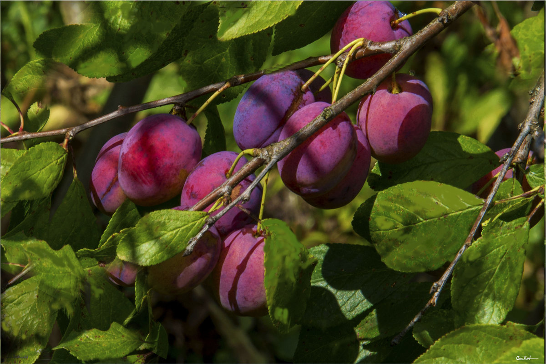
The plum stem near (262, 202) is roughly 0.2 centimetres across.
Along its longest axis, the plum stem near (262, 202) measures 2.8 centimetres.
The width of the plum near (317, 153) is 3.3 centimetres.
Of the plum near (317, 153) and the green leaf near (439, 163), the camera is farther from the green leaf.
Judging from the image, the green leaf near (439, 163) is about 6.6 centimetres long.
